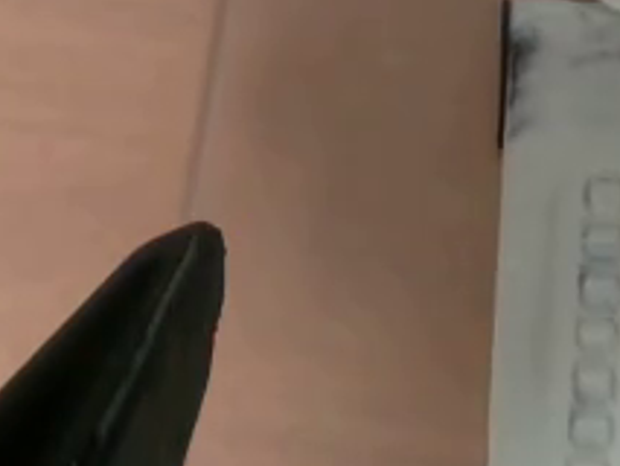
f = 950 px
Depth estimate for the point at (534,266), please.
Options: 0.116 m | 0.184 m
0.184 m

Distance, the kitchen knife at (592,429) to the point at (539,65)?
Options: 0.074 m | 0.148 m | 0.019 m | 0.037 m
0.074 m

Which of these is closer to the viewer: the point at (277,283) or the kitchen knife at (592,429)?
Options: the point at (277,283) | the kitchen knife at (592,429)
the kitchen knife at (592,429)

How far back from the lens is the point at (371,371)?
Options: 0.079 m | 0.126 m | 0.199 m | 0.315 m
0.199 m

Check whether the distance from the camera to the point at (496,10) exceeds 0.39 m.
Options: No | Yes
No

